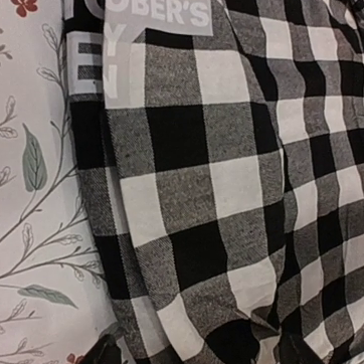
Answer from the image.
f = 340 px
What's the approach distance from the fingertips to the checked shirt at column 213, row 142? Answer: The checked shirt at column 213, row 142 is 136 millimeters ahead.
